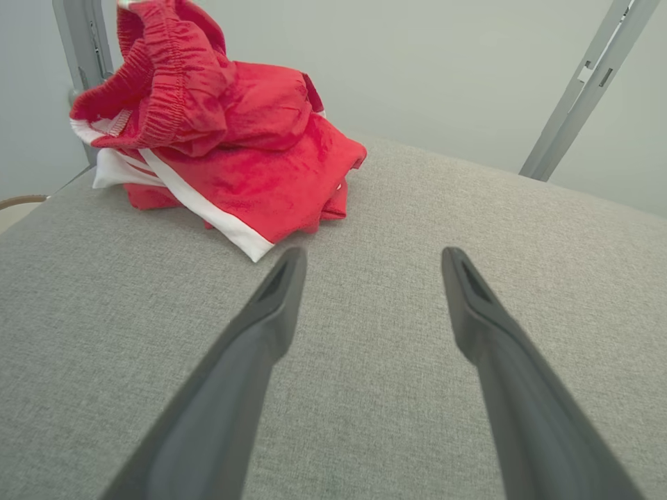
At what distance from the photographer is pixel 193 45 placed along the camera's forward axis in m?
0.20

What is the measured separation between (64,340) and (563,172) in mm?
898

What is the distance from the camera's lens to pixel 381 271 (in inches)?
10.54

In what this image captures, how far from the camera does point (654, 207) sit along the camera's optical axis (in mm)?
731

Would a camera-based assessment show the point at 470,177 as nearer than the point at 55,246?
No

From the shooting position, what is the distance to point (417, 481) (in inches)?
7.04

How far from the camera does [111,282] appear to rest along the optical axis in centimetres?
23.8

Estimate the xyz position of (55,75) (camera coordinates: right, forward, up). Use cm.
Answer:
(-51.0, 63.2, 32.1)

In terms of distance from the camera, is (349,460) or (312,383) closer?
(349,460)

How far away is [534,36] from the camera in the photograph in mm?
580

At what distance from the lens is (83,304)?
225 millimetres

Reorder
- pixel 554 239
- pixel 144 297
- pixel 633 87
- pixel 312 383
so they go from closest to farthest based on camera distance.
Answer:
1. pixel 312 383
2. pixel 144 297
3. pixel 554 239
4. pixel 633 87

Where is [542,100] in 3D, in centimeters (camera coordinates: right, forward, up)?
(42.9, 64.4, 30.8)

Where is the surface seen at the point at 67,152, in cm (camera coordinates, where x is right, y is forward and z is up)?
(-53.4, 70.5, 19.7)

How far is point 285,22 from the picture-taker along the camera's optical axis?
2.156 ft

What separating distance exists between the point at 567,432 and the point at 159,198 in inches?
11.75

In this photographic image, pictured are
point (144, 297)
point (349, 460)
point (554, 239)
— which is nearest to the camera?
point (349, 460)

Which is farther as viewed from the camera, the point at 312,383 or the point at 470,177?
the point at 470,177

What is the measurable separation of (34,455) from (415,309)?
22.7cm

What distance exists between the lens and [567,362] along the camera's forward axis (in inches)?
9.08

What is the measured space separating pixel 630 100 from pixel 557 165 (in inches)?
7.12

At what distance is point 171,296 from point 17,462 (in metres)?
0.11

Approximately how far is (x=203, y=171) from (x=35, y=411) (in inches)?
6.73
